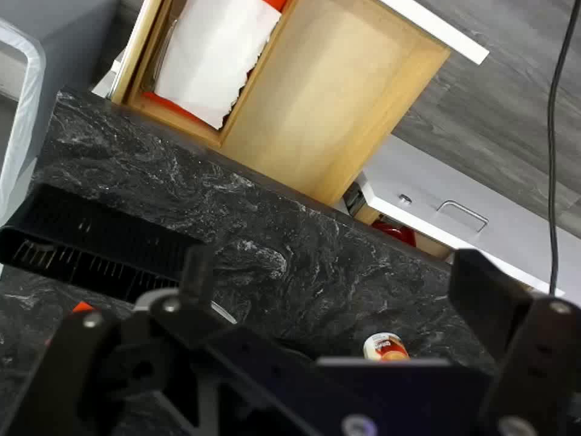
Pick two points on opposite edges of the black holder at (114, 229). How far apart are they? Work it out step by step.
Physical size ≈ 11.6 cm
Edges: (82, 287), (109, 208)
Apparent size = √((109 - 82)² + (287 - 208)²) = 83 px
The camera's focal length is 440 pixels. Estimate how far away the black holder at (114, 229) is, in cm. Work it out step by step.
Depth = focal length × physical size / apparent size = 440 × 11.6 / 83 = 61.5 cm
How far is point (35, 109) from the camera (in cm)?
71.5
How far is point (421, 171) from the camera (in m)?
1.351
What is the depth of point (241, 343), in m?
0.093
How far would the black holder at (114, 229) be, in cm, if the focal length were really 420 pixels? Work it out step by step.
Depth = focal length × physical size / apparent size = 420 × 11.6 / 83 = 58.7 cm
